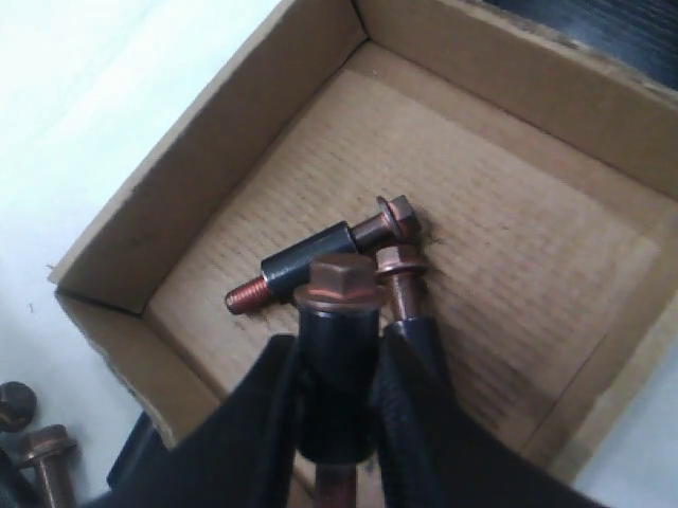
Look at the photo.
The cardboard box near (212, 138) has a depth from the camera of 19.3 cm.
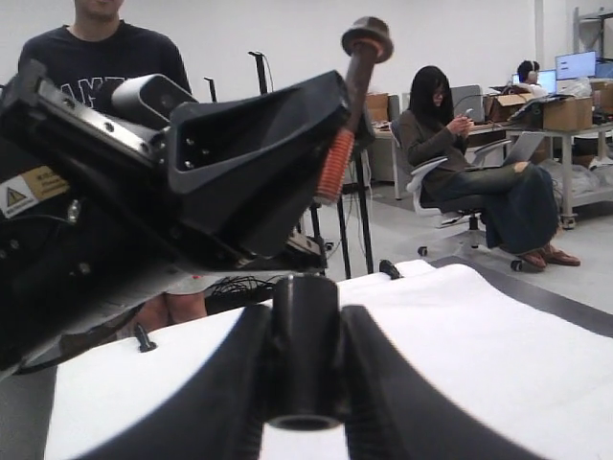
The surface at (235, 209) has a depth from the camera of 18.5 cm.
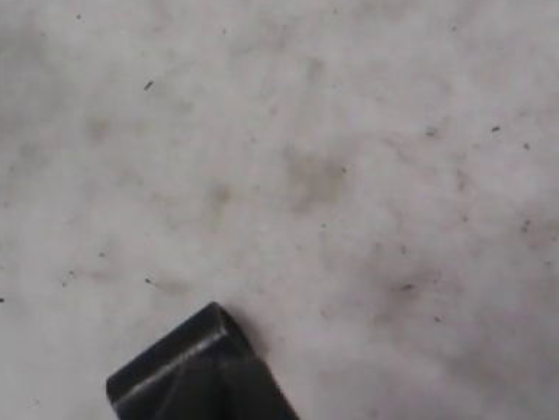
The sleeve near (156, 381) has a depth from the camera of 16.9 cm.
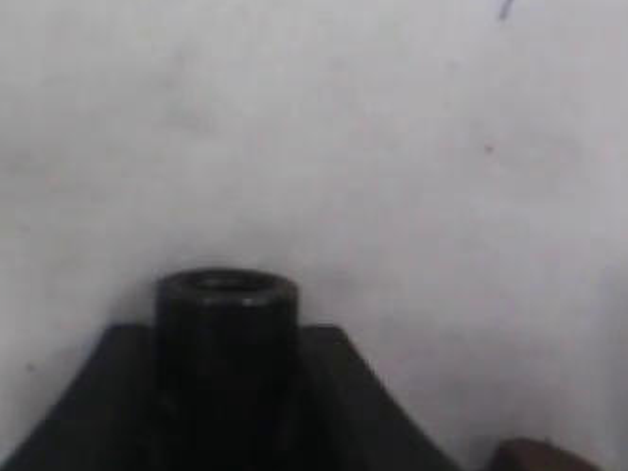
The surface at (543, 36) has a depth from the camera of 12.8 cm.
